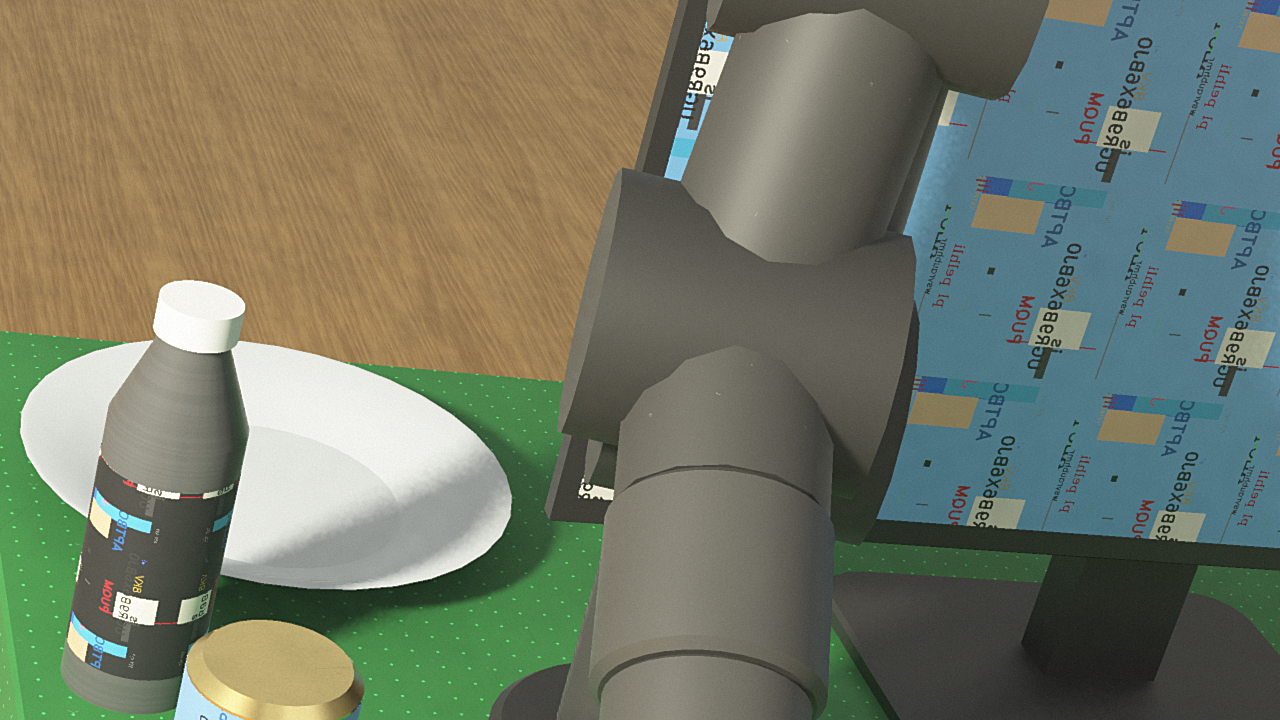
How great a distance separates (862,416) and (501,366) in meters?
2.180

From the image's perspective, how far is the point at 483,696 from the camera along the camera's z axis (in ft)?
3.456

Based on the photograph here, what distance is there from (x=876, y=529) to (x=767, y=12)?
314 mm

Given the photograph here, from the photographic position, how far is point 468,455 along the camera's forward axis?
1188 mm

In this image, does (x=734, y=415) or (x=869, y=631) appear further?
(x=869, y=631)

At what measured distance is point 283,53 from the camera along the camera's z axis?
371.2cm

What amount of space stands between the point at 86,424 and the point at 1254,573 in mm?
571

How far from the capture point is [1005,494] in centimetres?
109.2

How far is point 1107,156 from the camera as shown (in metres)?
1.027

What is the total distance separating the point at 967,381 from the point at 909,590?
0.167m

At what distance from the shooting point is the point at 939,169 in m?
1.009

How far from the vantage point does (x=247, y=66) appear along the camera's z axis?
3.633m

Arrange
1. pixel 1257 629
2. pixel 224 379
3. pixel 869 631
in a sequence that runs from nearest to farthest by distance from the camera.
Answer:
pixel 224 379 → pixel 869 631 → pixel 1257 629

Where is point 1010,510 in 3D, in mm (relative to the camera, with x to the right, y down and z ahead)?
(151, 61, 1096)

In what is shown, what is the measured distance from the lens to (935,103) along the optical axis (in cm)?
85.8

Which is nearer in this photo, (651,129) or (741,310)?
(741,310)

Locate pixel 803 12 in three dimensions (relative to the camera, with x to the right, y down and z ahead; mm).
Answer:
(50, -106, 825)
